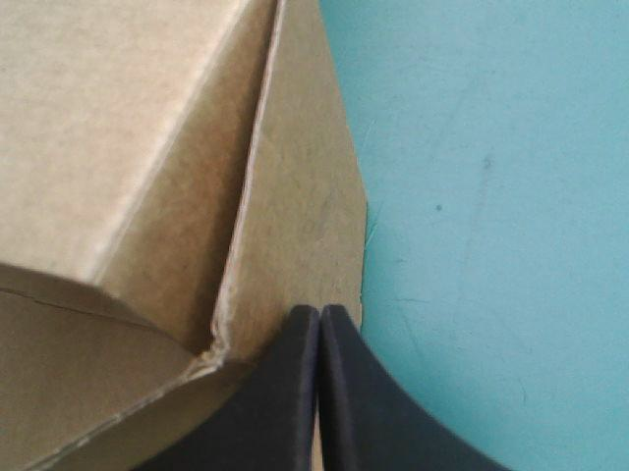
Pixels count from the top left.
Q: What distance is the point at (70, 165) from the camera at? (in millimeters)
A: 85
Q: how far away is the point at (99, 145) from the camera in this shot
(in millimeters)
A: 86
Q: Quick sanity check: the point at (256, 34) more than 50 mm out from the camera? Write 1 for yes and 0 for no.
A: 1
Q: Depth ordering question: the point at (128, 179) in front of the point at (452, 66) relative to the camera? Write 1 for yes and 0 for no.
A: 1
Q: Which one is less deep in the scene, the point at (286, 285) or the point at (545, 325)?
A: point at (286, 285)
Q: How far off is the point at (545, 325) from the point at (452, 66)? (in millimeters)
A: 161
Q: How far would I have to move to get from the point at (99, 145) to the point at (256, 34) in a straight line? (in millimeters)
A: 44
